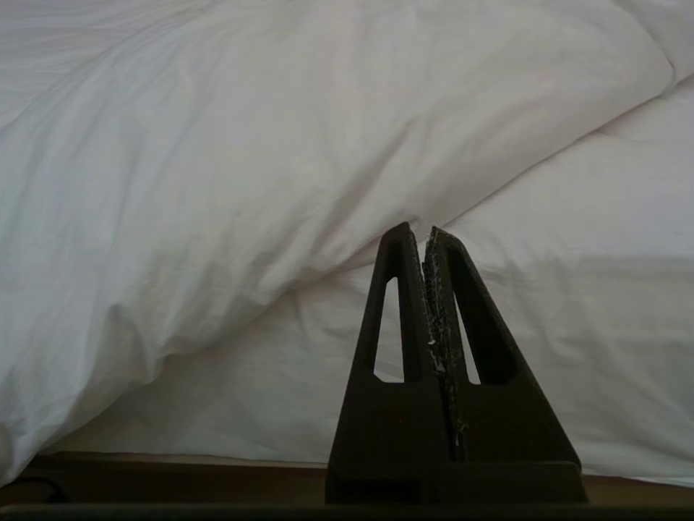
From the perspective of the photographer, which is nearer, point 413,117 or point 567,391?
point 413,117

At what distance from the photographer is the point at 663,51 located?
0.394 metres

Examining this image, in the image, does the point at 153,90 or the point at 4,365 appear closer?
the point at 4,365

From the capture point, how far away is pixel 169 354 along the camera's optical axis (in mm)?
335

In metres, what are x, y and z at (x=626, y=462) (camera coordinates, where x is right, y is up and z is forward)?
(0.243, -0.175, 0.382)

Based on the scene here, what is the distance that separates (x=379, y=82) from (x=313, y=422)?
0.275 metres

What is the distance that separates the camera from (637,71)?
37.7 cm

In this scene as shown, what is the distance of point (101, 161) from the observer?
0.323 m

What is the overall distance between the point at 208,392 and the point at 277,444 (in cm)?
7.8

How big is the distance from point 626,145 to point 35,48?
671mm

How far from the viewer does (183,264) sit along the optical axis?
0.971ft

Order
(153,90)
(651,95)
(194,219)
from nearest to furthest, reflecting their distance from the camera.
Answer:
(194,219) < (153,90) < (651,95)

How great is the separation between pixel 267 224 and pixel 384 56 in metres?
0.161

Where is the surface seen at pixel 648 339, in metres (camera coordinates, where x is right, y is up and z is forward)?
(0.217, -0.057, 0.317)

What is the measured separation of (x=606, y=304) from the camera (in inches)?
12.39

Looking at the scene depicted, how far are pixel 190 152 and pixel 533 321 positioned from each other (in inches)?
10.31

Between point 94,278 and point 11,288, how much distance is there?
0.183ft

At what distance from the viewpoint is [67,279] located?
30.6 cm

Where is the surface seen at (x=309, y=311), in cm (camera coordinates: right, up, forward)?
(-2.7, -3.8, 35.0)

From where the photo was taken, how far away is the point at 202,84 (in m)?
0.340

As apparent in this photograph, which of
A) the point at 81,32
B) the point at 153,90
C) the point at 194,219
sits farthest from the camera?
the point at 81,32

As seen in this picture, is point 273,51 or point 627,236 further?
point 273,51

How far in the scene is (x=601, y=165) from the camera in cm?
34.9
